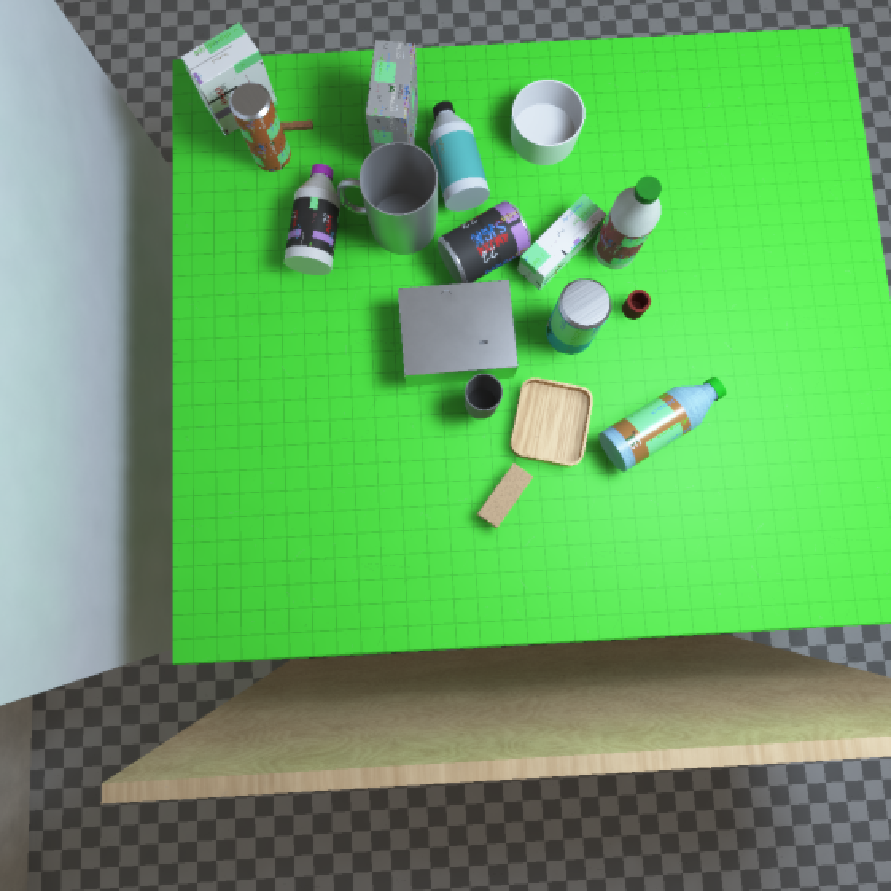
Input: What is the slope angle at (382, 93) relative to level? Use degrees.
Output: 0 degrees
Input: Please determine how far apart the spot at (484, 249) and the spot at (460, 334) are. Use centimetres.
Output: 12 cm
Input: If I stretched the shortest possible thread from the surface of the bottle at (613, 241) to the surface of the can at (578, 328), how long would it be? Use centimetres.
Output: 8 cm
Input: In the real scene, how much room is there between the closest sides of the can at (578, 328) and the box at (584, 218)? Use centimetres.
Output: 4 cm
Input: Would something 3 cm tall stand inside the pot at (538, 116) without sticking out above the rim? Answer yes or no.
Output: Yes
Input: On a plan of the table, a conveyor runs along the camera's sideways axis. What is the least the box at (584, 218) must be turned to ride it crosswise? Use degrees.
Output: 43 degrees
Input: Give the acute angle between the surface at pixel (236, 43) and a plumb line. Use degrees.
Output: 90 degrees
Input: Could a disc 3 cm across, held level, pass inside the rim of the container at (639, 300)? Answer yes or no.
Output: No
